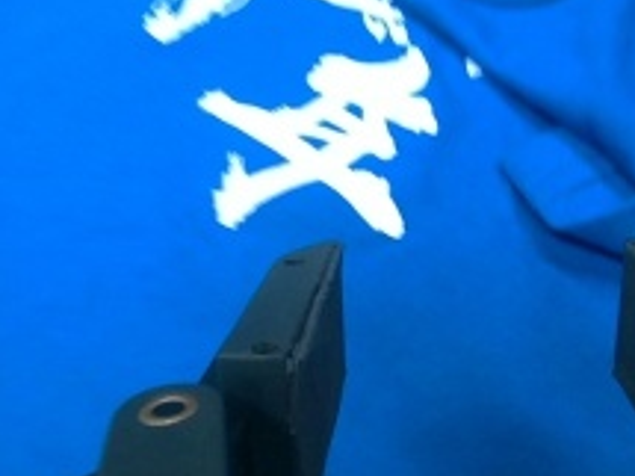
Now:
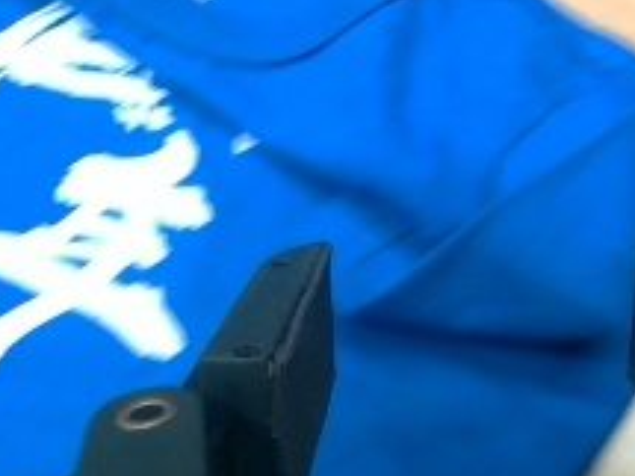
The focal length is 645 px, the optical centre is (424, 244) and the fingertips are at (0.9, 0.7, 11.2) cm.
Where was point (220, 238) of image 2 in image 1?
[446, 145]
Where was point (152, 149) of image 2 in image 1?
[386, 59]
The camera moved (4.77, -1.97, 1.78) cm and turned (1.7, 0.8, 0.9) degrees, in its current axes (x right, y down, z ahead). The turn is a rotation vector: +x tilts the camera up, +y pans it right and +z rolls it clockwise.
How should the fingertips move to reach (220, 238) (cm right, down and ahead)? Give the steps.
In image 1: (446, 145)
Lens distortion: small
Corrected for the turn = (446, 145) rotated by (-1.7, -0.8, -0.9) degrees = (436, 164)
Disparity in x = 436 - 220 = 216 px
Pixels from centre = 436 - 424 = 12 px
Depth = (focal length × move right - pixels from centre × move ahead) / disparity = (645 × 4.77 - 12 × 1.78) / 216 = (3076.65 - 21.36) / 216 = 3055.29 / 216 = 14.1 cm
Right of the camera = (x - centre x) × depth / focal length = (220 - 424) × 14.1 / 645 = -4.5 cm
Down from the camera = (y - centre y) × depth / focal length = (238 - 244) × 14.1 / 645 = -0.1 cm
From the fingertips = (right, down, depth) - fingertips = (-4.5, -0.1, 14.1) - (0.9, 0.7, 11.2) = (-5.4, -0.8, 2.9) cm
Between the fingers? no
